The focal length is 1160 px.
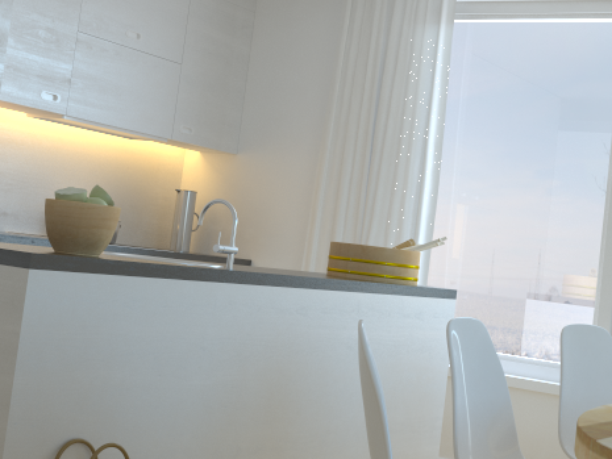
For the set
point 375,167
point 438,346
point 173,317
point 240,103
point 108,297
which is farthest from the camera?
point 240,103

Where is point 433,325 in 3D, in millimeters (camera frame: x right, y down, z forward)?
(516, 386, 4718)

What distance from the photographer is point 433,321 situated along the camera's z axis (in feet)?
15.5

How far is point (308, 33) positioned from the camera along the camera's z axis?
21.8 ft

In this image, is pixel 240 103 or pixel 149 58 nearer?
pixel 149 58

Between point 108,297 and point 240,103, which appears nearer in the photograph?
point 108,297

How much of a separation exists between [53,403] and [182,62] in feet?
11.9

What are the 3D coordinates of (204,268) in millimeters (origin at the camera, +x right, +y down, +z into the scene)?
(-296, 114, 3436)

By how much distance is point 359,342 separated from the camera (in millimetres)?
2404

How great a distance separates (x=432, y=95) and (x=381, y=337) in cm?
208

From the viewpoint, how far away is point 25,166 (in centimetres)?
600

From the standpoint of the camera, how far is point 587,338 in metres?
3.99

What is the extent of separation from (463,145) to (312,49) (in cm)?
109

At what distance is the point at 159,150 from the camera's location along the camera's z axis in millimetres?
6857

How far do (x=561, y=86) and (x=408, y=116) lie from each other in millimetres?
814

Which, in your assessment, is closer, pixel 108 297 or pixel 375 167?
pixel 108 297

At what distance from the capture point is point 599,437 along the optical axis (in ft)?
7.87

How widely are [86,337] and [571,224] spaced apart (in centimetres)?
334

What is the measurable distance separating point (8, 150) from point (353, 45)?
193cm

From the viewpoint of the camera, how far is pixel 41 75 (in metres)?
5.50

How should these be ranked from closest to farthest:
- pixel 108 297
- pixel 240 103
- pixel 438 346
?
pixel 108 297 < pixel 438 346 < pixel 240 103

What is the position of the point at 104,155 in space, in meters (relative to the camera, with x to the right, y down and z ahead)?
(-1.11, -0.41, 6.47)

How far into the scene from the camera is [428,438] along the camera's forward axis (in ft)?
15.6
